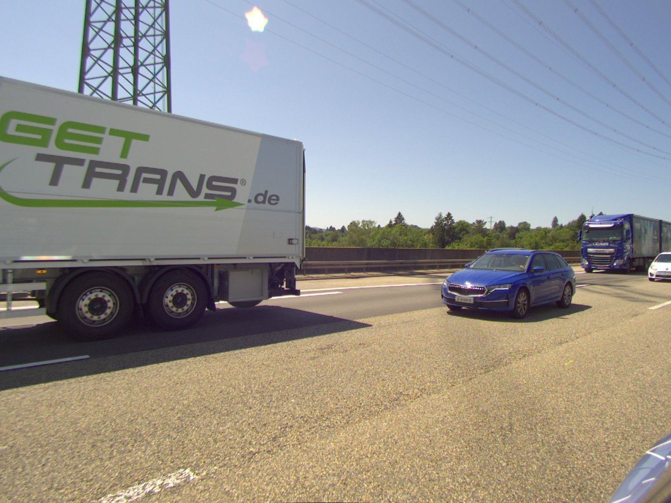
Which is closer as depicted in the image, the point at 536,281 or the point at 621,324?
the point at 621,324

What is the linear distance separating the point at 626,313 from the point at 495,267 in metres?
3.15

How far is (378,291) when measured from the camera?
551 inches

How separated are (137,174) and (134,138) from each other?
56 cm

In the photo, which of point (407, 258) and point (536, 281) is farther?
point (407, 258)

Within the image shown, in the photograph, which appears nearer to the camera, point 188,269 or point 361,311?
point 188,269

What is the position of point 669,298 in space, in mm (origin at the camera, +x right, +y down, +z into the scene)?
(10468, 1405, 13315)

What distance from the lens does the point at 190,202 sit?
7.25 m

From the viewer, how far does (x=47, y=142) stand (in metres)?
5.82

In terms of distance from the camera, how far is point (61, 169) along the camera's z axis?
5.94 metres

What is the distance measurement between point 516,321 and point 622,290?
9742mm

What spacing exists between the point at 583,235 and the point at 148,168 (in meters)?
30.1

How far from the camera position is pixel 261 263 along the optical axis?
29.5ft

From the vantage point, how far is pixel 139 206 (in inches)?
263

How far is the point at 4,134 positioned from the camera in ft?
18.0

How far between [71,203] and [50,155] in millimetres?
694

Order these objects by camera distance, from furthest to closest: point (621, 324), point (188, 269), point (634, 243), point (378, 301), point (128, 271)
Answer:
point (634, 243) → point (378, 301) → point (621, 324) → point (188, 269) → point (128, 271)

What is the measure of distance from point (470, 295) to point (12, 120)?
8.57 metres

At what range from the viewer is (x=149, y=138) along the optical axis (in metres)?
6.78

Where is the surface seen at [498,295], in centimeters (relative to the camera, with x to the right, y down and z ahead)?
(342, 88, 881)

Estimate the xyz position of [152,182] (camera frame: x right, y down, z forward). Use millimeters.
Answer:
(-3040, -1090, 6808)

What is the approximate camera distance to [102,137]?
631 cm

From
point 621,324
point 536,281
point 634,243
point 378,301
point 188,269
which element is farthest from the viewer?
point 634,243
